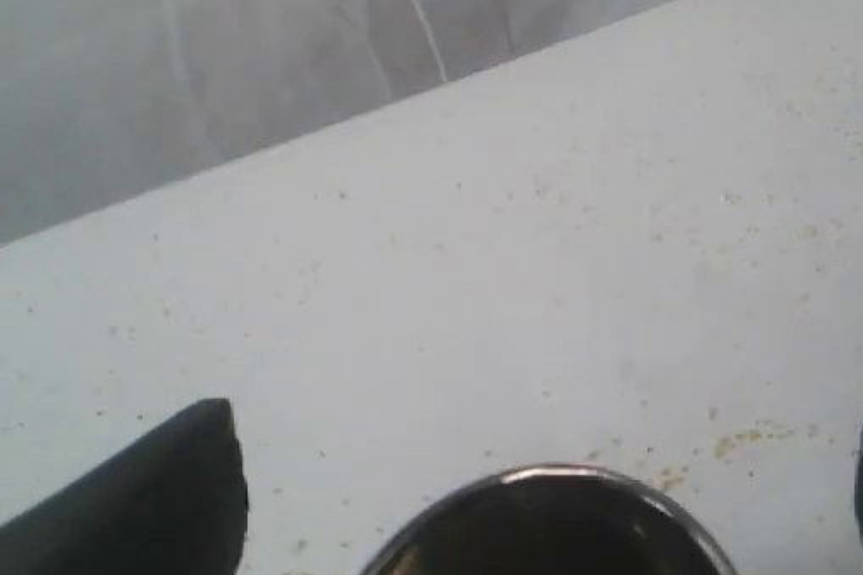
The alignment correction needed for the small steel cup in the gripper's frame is 0cm to the left and 4cm down.
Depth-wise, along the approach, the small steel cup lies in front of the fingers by 3cm.
